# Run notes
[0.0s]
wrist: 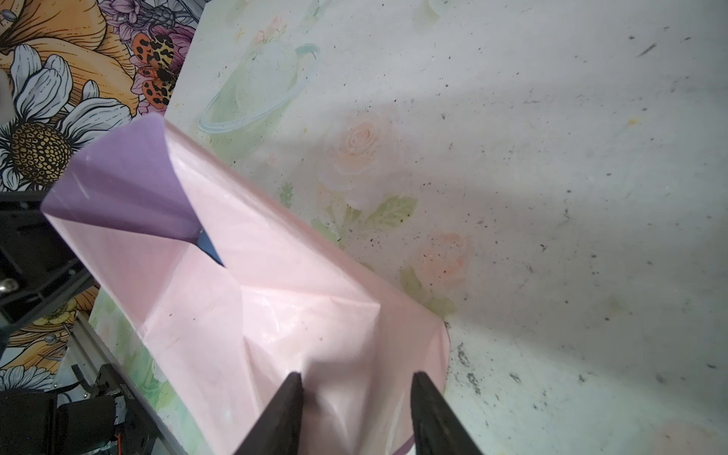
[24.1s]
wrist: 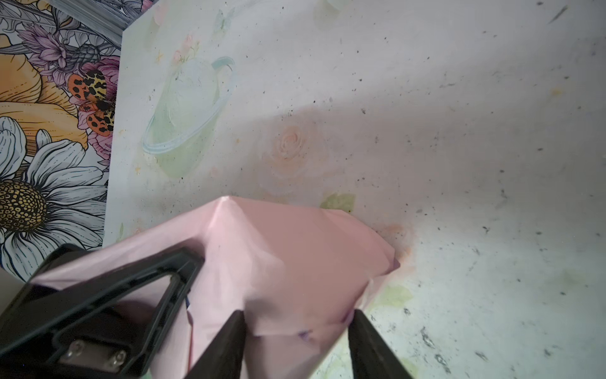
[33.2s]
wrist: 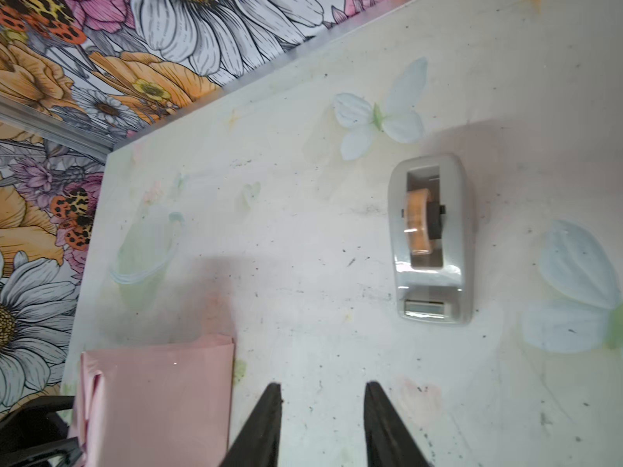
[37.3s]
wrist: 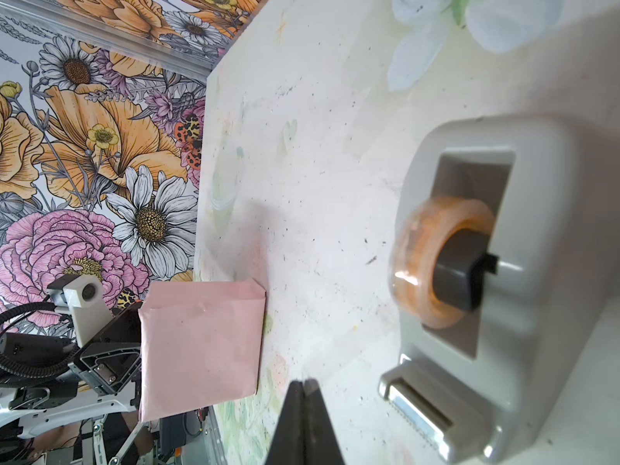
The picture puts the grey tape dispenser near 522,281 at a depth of 2.9 inches.
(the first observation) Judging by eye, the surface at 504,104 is 8.4 inches from the camera.
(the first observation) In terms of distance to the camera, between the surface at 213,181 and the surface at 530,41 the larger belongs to the surface at 530,41.
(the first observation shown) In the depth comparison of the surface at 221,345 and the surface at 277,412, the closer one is the surface at 277,412.
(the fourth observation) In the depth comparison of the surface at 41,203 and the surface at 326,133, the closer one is the surface at 326,133.
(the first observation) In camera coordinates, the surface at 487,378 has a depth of 7.0 inches.
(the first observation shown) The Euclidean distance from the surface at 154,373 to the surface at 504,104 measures 20.9 inches.
